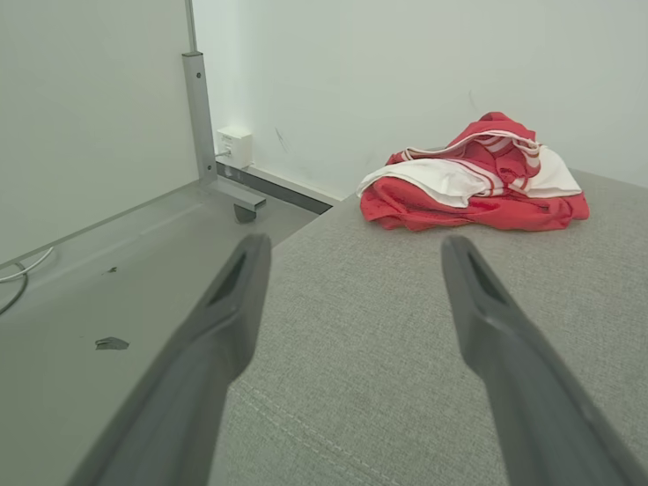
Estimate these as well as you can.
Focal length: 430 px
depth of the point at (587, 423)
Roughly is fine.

It's 63 millimetres away.

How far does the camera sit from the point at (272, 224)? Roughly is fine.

It's about 1043 millimetres away.

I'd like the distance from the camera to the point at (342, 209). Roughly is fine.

Maybe 437 millimetres.

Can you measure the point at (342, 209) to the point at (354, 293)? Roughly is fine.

About 129 millimetres.

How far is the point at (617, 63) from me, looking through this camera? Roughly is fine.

The point at (617, 63) sits about 608 millimetres away.

